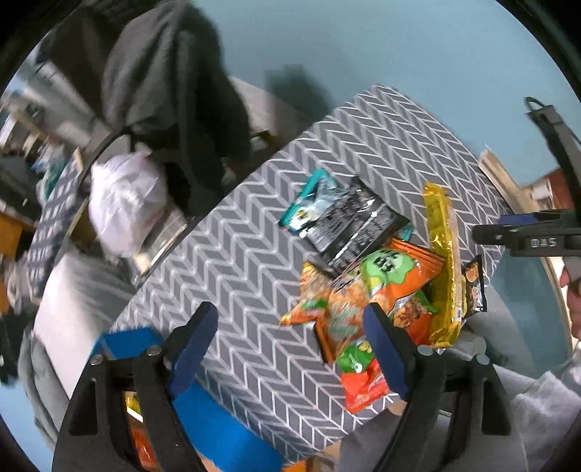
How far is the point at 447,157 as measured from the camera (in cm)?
29.2

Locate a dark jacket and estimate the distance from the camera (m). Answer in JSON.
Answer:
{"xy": [163, 80], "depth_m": 0.226}

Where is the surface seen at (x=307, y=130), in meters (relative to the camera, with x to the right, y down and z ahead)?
(0.029, -0.183, 0.323)

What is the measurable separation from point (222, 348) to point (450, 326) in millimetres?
293

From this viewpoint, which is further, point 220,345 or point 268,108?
point 268,108

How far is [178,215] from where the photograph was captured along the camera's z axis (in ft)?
1.74

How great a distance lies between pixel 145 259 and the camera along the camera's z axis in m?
0.50

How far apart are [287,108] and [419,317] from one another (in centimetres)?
76.2

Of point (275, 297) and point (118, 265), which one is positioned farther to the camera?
point (118, 265)

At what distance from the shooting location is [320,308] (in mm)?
194

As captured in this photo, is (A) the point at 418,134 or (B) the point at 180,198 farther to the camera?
(B) the point at 180,198

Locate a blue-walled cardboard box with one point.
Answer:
[214,432]

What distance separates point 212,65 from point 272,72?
0.36 m

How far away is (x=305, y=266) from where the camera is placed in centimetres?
27.2

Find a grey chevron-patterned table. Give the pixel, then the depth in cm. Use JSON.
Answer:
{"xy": [254, 261], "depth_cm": 29.5}

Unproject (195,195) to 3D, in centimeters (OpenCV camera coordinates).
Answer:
(-25.6, -13.6, 56.4)

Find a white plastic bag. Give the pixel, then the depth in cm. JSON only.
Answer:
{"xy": [123, 203], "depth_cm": 42.9}

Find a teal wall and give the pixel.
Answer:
(399, 44)

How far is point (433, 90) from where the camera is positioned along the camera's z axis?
0.854 ft

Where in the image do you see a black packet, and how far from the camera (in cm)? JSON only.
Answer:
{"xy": [352, 222], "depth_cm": 24.2}

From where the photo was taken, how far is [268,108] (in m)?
0.78

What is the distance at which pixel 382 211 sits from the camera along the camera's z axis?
0.767ft

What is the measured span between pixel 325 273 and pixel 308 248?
0.05 meters
